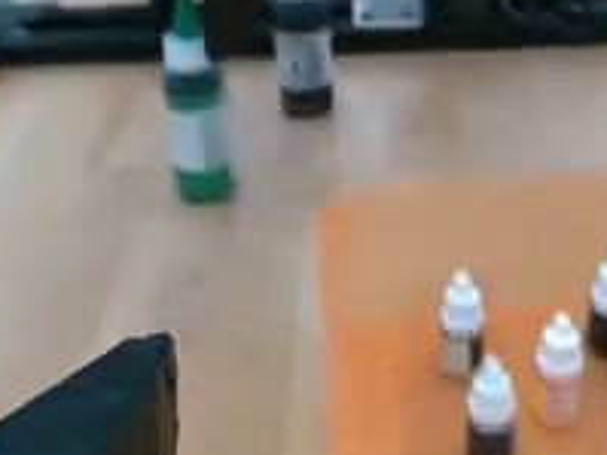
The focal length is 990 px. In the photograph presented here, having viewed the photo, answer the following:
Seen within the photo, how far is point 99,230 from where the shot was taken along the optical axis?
554 millimetres

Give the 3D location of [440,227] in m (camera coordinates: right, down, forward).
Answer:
(0.072, 0.000, 0.519)

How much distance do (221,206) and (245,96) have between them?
0.138 m

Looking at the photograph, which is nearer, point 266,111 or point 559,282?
point 559,282

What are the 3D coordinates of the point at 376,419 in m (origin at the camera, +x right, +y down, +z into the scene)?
(0.030, 0.080, 0.417)

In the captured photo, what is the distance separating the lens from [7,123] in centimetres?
67.1

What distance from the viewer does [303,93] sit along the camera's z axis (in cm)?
64.0

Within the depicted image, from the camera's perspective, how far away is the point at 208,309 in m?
0.486

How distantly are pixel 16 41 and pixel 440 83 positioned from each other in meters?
0.321

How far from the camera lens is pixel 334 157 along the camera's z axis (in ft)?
1.981

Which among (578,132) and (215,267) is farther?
(578,132)

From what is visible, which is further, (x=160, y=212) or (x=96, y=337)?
(x=160, y=212)

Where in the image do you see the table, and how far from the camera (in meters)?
[89,294], 0.505 meters

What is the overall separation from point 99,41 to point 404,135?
262mm

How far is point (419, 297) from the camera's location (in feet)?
1.587

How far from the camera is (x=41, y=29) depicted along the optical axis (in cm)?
76.1

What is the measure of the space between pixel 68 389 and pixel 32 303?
0.427m

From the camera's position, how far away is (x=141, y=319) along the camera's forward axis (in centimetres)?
48.5
